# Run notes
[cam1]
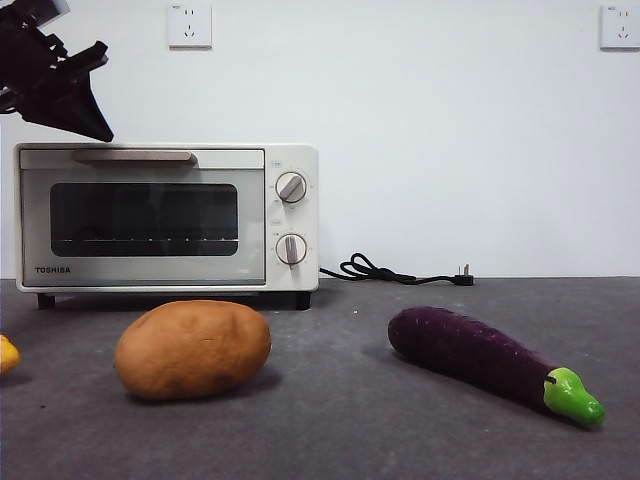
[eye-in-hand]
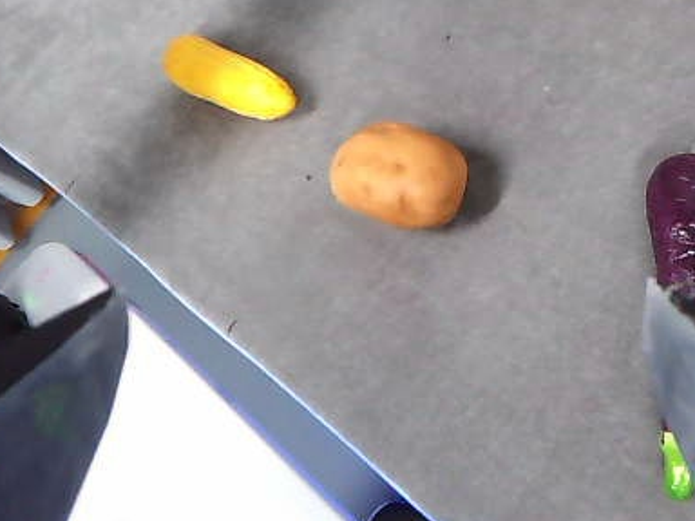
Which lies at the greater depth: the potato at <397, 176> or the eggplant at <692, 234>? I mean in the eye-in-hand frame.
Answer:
The potato is deeper.
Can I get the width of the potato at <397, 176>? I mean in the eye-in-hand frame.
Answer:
Around 0.060 meters, I'd say.
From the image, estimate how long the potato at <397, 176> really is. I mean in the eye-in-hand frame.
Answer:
It's 0.085 meters long.
